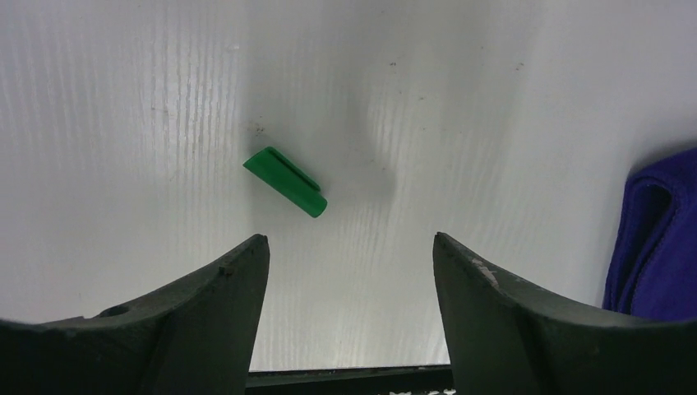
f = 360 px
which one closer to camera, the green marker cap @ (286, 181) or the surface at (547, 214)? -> The green marker cap @ (286, 181).
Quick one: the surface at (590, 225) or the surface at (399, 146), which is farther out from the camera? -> My answer is the surface at (590, 225).
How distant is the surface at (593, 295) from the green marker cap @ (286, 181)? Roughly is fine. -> They're about 8 inches apart.
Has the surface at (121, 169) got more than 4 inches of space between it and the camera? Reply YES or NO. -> YES
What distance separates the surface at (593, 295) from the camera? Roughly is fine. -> It's roughly 9 inches from the lens.
